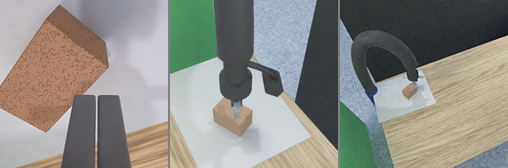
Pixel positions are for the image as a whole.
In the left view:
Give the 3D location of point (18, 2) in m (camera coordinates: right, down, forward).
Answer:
(-0.062, -0.077, 0.188)

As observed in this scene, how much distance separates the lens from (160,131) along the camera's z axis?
0.884 feet

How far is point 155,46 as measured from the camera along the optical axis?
20.4 cm

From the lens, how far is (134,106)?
0.805 ft

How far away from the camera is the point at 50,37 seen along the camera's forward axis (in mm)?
141

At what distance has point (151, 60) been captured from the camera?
0.695ft

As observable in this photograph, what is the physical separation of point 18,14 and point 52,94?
0.089 metres

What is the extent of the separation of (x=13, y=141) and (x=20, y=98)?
0.142 metres

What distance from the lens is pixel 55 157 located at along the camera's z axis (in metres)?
0.305

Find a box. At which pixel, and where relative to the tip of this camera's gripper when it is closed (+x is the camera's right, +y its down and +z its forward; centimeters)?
(52, 71), offset (-3.3, -2.2, 2.8)

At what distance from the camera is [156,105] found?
0.243m

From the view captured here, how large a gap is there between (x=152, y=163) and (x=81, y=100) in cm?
24.7

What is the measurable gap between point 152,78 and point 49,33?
0.137m

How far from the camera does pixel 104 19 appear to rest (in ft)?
0.631

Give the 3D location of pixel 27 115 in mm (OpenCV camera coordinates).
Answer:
(-50, 28, 179)
